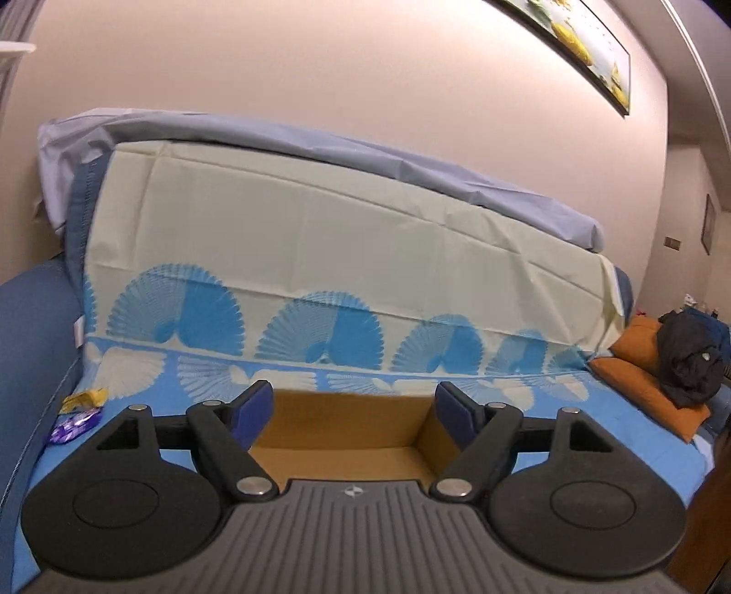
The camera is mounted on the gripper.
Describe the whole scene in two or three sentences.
A blue sofa with a patterned blue and cream cover stands against a pale wall, with a brown box and two small shiny packets, one yellow and one purple, on its seat. Orange cushions and a dark bundle lie at the far right end, and part of a framed picture shows high on the wall. The two dark jaws of a gripper reach into the view from the bottom.
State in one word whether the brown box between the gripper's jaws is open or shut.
Open
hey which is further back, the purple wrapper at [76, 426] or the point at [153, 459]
The purple wrapper at [76, 426].
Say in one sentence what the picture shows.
The picture shows a black gripper in front of a brown box on a sofa draped with a blue and cream fan-patterned cover.
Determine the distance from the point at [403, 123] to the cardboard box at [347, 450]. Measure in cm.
75.9cm.
